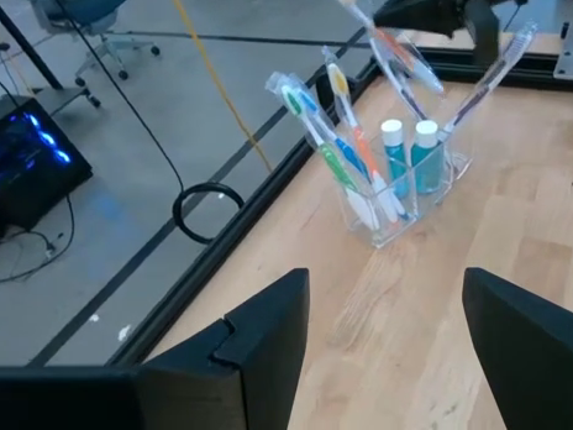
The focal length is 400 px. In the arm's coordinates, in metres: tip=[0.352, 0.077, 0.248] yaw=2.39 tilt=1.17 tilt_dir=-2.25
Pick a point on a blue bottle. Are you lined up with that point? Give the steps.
Blue bottle: at (425, 151)
Spot straight below the gripper: below the image
Error right in the image ≈ 0.046 m
Error up in the image ≈ 0.286 m
Image right, in the arm's axes = (cos(yaw), sin(yaw)) = (cos(2.39), sin(2.39)) = (-0.731, 0.683)
Image up, in the arm's axes = (-sin(yaw), cos(yaw)) = (-0.683, -0.731)
Move = error right * image right + error up * image up = 0.046 * (-0.731, 0.683) + 0.286 * (-0.683, -0.731) = (-0.229, -0.178) m
New position = tip + move = (0.352, 0.077) + (-0.229, -0.178) = (0.123, -0.101) m
Length of the move = sqrt((-0.229)^2 + (-0.178)^2) = 0.290 m
Lined up (within 0.02 m)? 0.290 >= 0.02, so no
